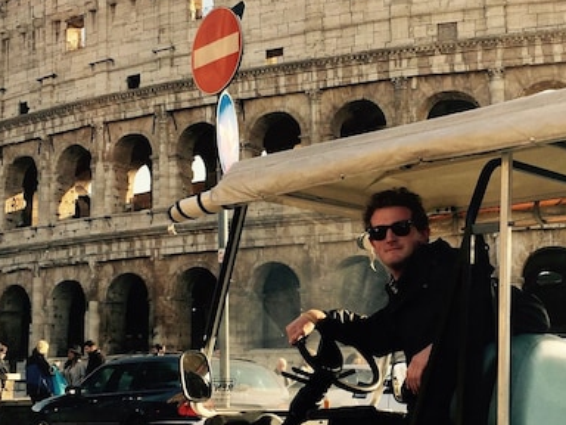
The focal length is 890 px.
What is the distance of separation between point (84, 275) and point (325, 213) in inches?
1071

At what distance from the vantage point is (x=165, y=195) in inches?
1124

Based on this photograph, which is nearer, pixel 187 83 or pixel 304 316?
pixel 304 316

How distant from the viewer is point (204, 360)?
11.7 feet

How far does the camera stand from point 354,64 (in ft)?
87.4

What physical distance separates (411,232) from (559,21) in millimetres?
23643

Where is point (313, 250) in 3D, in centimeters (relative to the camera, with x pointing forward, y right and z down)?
(433, 15, 18)

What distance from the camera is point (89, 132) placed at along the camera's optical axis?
3099 centimetres

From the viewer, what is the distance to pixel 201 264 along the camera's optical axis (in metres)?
28.2

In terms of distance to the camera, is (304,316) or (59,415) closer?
(304,316)

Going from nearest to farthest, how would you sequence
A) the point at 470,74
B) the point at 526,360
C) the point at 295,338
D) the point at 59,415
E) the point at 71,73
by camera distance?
the point at 526,360 < the point at 295,338 < the point at 59,415 < the point at 470,74 < the point at 71,73

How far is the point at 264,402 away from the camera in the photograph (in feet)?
13.4

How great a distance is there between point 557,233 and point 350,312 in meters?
20.8

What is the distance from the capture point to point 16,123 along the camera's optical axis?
32931 millimetres

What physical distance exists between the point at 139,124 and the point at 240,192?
26.8m

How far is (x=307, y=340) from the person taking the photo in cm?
356

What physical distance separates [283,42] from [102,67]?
276 inches

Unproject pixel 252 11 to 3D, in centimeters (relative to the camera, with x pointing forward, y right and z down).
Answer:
(2863, -95, -637)

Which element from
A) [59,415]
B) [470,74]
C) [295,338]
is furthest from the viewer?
[470,74]

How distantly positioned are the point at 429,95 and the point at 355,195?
22.6m

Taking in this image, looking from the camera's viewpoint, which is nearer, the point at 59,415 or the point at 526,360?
the point at 526,360

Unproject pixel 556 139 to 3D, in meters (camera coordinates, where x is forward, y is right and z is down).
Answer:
(2.72, 0.84, -0.22)

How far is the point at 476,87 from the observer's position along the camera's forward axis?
2563cm
